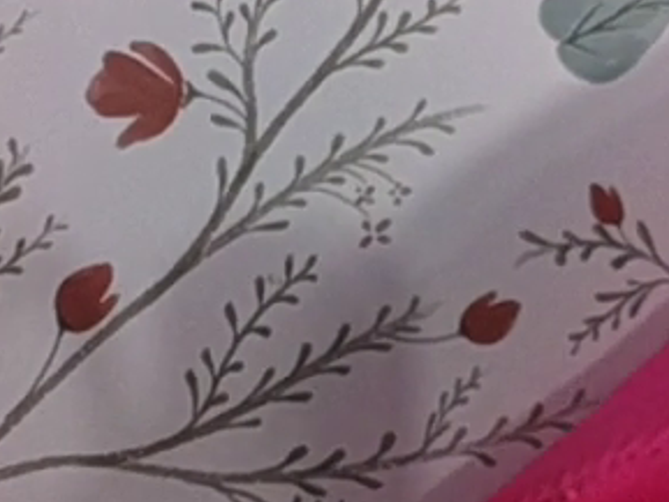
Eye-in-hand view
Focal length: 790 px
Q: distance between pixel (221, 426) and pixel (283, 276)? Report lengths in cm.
roughly 2.4 cm

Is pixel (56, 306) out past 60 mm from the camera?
yes

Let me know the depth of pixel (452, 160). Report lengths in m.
Its depth is about 0.122 m.

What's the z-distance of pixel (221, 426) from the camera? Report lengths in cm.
Depth: 11.5 cm.

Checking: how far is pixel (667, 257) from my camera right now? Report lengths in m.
About 0.124 m from the camera.

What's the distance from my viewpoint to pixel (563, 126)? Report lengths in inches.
Roughly 4.9 in.

